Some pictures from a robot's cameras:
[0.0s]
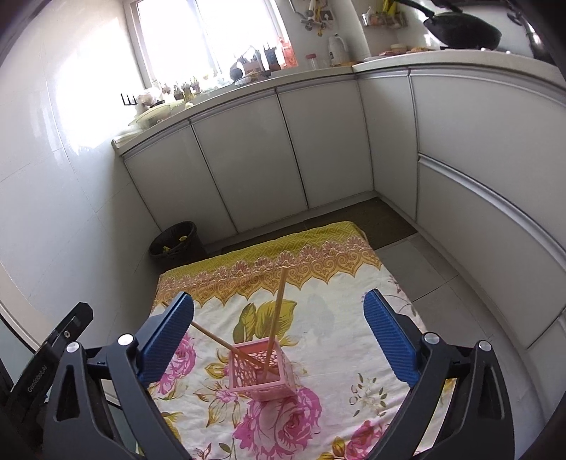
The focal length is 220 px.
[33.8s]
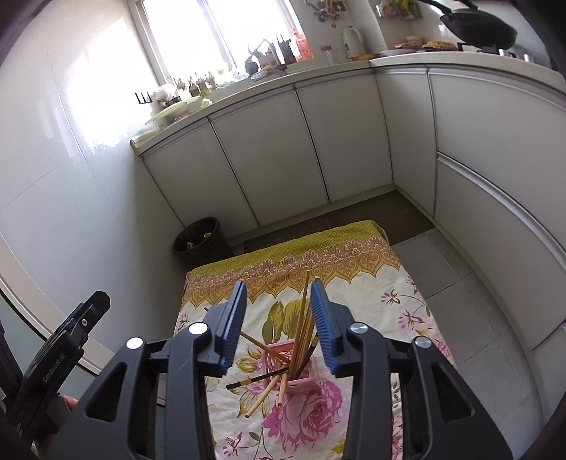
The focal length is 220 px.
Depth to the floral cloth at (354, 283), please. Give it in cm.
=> 47.2 cm.
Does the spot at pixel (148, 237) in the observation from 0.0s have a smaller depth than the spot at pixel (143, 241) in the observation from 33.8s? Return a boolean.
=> False
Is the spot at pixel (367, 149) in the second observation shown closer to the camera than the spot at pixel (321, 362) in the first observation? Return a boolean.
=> False
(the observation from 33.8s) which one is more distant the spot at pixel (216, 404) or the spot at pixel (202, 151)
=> The spot at pixel (202, 151).
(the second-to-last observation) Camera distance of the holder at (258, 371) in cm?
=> 30.0 cm.
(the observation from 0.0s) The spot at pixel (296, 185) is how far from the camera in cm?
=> 107.4 cm.
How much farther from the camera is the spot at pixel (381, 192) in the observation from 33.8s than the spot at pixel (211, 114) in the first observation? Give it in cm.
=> 34.9 cm.
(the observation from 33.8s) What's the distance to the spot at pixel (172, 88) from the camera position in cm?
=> 113.4 cm.
